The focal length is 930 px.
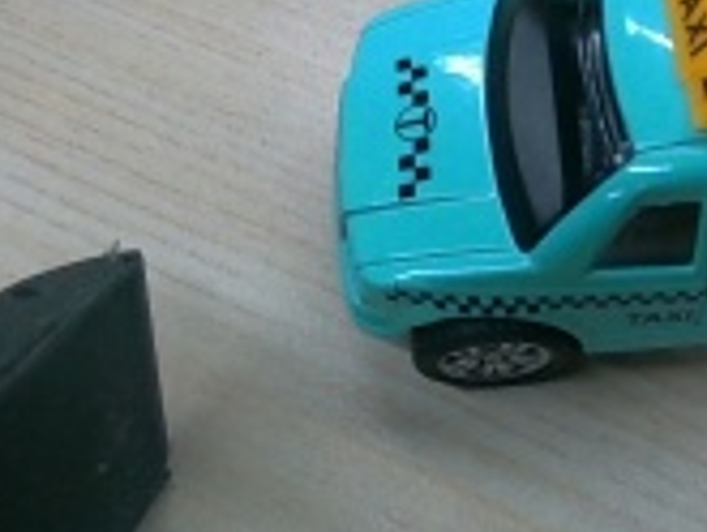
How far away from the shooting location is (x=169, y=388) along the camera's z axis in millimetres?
107

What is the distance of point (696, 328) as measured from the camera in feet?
0.287

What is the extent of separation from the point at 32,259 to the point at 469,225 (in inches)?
2.27

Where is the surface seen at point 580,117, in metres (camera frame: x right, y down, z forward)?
(0.020, -0.013, 0.079)

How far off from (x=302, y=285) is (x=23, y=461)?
4.5 cm

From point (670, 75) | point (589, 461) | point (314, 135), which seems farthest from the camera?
point (314, 135)

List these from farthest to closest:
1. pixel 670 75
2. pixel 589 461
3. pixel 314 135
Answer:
pixel 314 135, pixel 589 461, pixel 670 75

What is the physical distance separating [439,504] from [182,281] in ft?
0.129

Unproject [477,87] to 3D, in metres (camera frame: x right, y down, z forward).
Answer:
(0.012, -0.017, 0.088)

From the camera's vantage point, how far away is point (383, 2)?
0.125m

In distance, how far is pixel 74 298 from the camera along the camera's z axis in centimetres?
7.6

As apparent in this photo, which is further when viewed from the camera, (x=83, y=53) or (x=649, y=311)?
(x=83, y=53)

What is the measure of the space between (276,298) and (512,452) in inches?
1.26

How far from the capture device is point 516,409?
9.9 centimetres

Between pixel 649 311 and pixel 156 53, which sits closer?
pixel 649 311

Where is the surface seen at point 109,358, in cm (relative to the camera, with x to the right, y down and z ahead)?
(-1.9, 0.7, 7.8)

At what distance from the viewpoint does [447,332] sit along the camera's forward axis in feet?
0.291

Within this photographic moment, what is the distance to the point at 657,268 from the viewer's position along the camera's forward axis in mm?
80

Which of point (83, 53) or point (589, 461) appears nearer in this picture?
point (589, 461)

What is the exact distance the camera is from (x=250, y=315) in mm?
109

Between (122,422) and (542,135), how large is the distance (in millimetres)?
43

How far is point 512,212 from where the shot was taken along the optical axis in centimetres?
8.2
